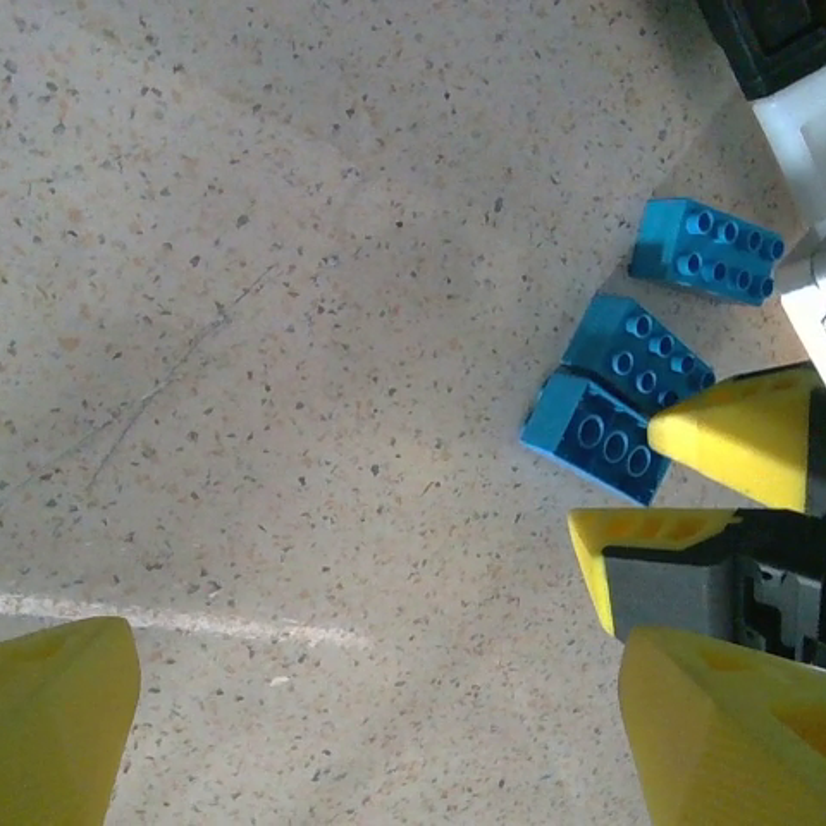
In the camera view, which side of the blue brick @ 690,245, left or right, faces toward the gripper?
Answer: Left
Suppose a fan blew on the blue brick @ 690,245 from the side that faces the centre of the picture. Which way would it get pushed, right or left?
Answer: Right
